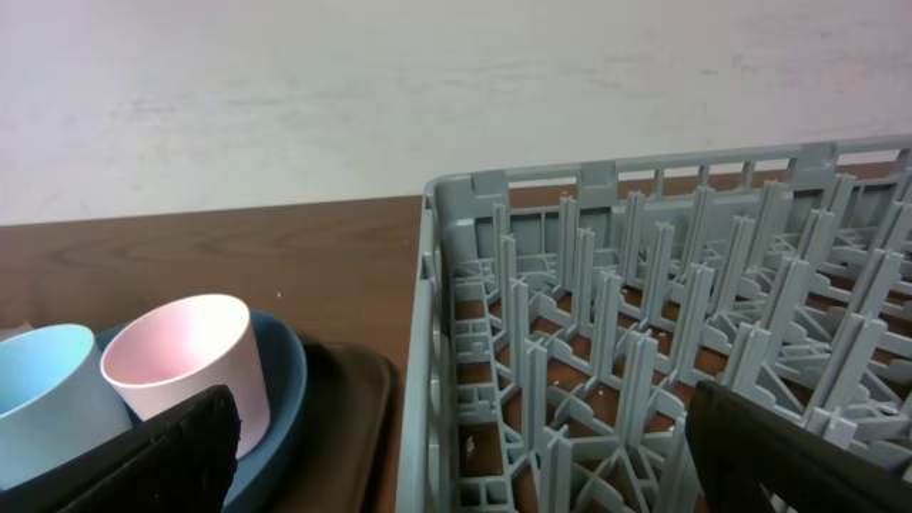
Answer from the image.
- Project the fingertip-to-light-blue cup vector onto the approach axis: how long is it in cm?
- 10.4cm
- Looking at this frame, should the TCP go left to align with the light-blue cup?
- Yes
